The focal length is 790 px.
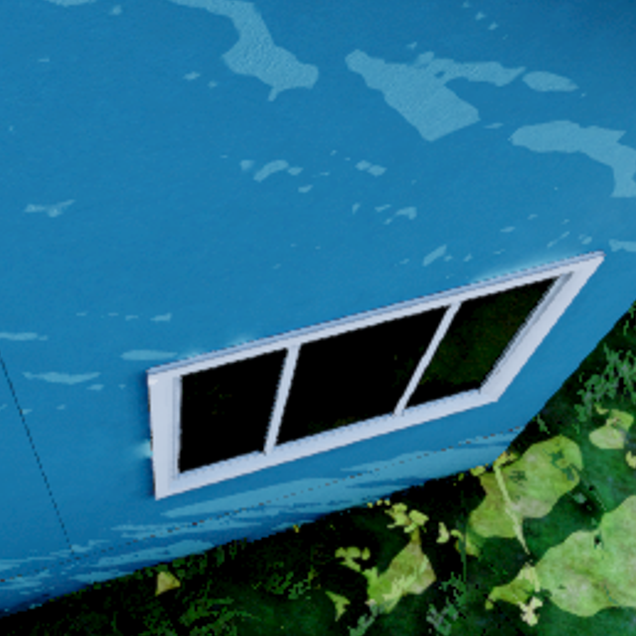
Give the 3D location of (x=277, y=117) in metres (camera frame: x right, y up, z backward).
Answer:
(-0.12, 0.54, -2.09)

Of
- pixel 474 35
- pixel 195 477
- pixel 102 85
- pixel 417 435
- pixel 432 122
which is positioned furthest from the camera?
pixel 417 435

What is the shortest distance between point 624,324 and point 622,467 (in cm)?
128

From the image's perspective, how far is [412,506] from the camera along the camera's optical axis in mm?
5991

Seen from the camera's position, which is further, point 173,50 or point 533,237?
point 533,237

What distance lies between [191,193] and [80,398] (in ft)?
3.81

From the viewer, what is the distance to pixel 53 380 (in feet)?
9.13

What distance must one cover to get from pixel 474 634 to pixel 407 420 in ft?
6.25

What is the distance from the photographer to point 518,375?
15.3 feet

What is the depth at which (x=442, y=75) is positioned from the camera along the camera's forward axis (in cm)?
222

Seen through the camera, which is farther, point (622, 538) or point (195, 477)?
point (622, 538)

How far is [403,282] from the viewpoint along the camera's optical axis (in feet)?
10.4

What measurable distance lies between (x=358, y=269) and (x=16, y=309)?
1.25 meters

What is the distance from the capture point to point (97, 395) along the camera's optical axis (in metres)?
3.01

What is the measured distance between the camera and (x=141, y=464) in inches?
148

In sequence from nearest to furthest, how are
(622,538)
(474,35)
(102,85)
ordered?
(102,85) → (474,35) → (622,538)

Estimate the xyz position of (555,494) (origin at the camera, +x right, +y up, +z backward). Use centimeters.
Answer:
(162, -123, -621)

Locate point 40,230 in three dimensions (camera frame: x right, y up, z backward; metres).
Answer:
(-0.77, 0.24, -2.07)

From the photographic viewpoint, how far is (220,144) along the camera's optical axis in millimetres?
2085

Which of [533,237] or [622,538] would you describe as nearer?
[533,237]

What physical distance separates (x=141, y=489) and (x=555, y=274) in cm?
222

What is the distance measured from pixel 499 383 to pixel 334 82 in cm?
284

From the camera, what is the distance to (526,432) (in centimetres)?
644
